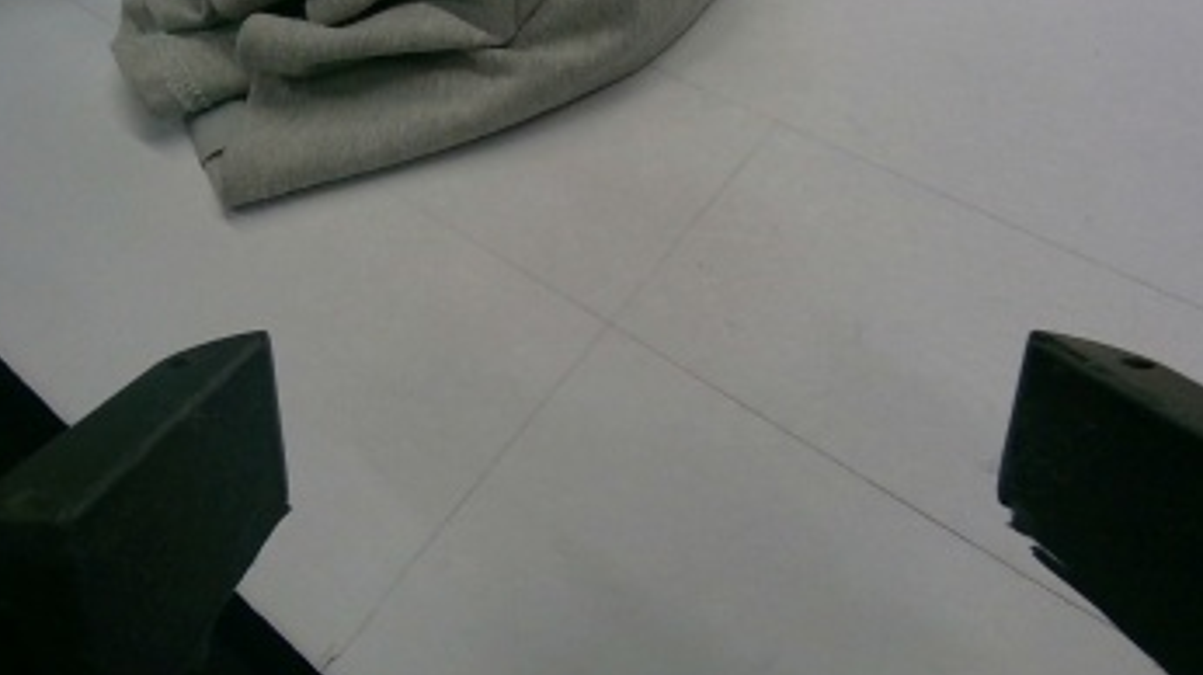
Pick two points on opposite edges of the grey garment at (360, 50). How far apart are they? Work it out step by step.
Physical size ≈ 18.4 cm
Edge pixels: (116, 50), (658, 50)
Apparent size = 658 - 116 = 542 px
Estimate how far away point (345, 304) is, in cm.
21.7
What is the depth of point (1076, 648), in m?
0.156
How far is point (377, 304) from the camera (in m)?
0.216
